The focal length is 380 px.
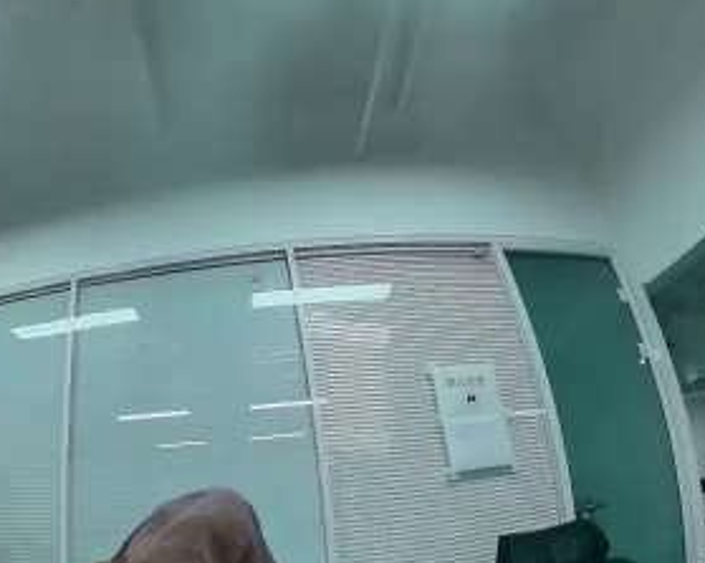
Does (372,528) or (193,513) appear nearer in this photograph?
(193,513)

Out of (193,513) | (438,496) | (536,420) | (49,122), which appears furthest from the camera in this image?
(49,122)

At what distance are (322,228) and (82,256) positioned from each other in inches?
49.77

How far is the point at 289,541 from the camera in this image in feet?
4.00

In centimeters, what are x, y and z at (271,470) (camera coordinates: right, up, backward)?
(-27.5, -72.1, -135.4)

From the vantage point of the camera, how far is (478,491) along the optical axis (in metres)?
1.52

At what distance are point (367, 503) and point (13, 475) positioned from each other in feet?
5.05

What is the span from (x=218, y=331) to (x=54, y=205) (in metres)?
1.38

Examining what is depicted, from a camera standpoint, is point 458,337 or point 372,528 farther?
point 458,337

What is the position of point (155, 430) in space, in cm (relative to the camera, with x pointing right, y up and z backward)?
(-76.6, -57.6, -131.5)

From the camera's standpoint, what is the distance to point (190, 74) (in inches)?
88.47

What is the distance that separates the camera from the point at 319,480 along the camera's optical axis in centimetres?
138.1

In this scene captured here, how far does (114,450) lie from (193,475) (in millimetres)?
359

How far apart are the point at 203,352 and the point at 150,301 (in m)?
0.39

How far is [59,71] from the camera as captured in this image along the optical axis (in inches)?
74.85

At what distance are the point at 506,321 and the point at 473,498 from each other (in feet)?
2.87

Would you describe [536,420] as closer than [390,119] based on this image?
Yes

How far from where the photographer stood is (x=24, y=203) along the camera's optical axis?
1890 millimetres

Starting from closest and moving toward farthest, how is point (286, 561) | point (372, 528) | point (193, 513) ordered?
1. point (193, 513)
2. point (286, 561)
3. point (372, 528)

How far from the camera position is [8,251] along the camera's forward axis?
1.68 m

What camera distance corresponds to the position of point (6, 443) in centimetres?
108.9

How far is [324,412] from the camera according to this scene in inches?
60.72

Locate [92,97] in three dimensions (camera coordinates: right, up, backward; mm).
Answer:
(-1437, 1275, -2065)
